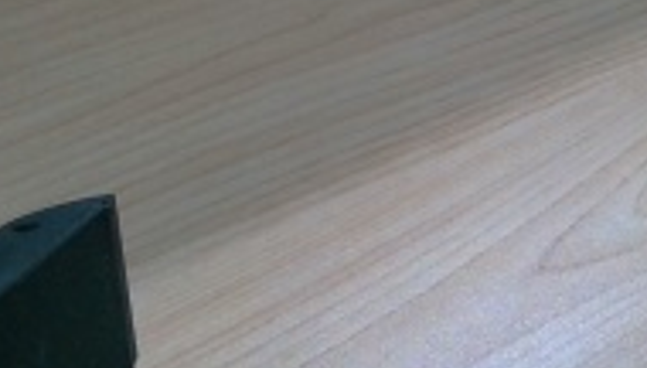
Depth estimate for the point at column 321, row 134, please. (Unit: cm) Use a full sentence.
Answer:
The z-distance from the camera to the point at column 321, row 134 is 15.2 centimeters.
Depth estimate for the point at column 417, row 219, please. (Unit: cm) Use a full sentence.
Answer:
The z-distance from the camera to the point at column 417, row 219 is 13.1 centimeters.
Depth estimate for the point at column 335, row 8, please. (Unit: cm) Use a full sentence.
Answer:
The z-distance from the camera to the point at column 335, row 8 is 19.0 centimeters.
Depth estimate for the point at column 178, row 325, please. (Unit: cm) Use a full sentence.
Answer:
The z-distance from the camera to the point at column 178, row 325 is 11.8 centimeters.
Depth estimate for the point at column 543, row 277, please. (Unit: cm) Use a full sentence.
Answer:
The z-distance from the camera to the point at column 543, row 277 is 11.8 centimeters.
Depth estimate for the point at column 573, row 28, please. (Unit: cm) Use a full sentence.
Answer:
The z-distance from the camera to the point at column 573, row 28 is 17.4 centimeters.
